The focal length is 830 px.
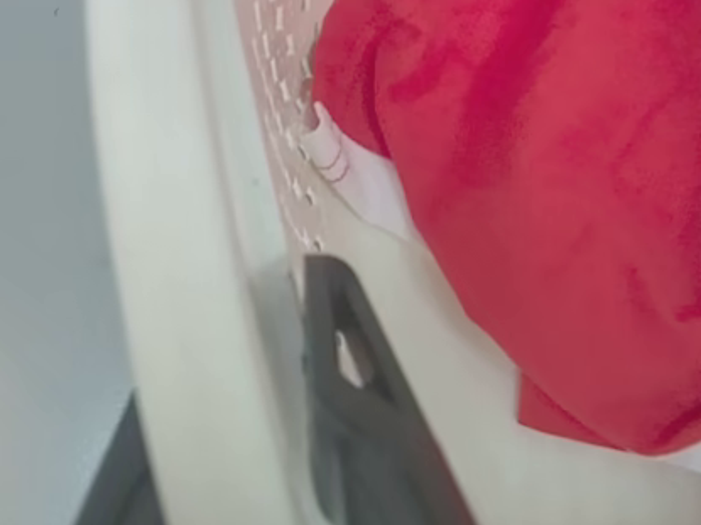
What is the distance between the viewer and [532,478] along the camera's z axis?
0.695 ft

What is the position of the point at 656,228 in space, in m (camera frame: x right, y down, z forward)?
(0.071, -0.009, 0.197)

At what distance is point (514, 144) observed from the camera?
194 mm

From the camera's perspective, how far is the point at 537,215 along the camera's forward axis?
19.3cm

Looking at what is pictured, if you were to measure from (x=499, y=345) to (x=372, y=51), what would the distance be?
3.00 inches

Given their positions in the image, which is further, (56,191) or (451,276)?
(56,191)

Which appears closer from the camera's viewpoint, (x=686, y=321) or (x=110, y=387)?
(x=686, y=321)

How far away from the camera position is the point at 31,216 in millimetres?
358

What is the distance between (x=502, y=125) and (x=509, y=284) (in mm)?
38

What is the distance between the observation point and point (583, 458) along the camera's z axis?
0.694ft

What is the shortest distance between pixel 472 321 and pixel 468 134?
4.7 centimetres

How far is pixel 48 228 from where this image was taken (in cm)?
35.9

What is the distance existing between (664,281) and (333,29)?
0.097 meters

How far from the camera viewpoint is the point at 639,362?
0.635 ft

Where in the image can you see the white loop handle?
(154, 215)

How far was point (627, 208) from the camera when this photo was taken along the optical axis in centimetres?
19.7

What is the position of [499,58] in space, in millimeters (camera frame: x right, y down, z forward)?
(36, -50, 199)
